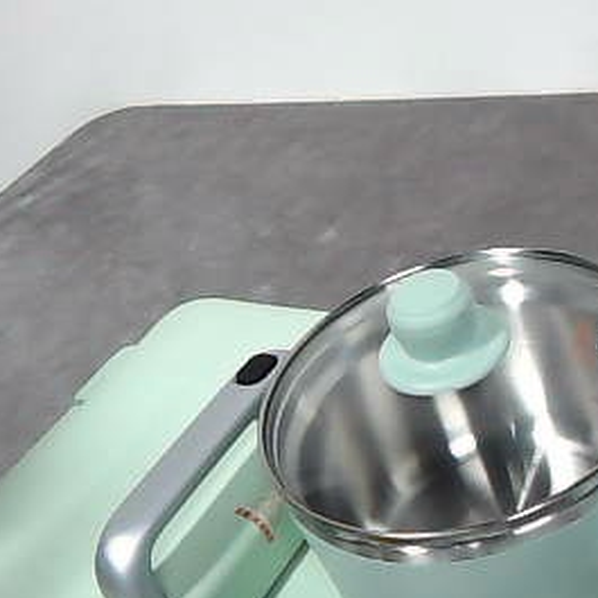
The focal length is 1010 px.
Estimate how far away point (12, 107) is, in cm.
119.1
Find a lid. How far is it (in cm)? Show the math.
Position in the image: (452, 414)
Edges: (410, 271), (526, 533)
Size in pixels = √((526 − 410)² + (533 − 271)²) = 287 px
Actual size ≈ 10.1 cm
Distance = focal length × actual size / size in pixels = 1010 × 10.1 / 287 = 35.5 cm
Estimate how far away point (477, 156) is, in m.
0.79
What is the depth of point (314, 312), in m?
0.53
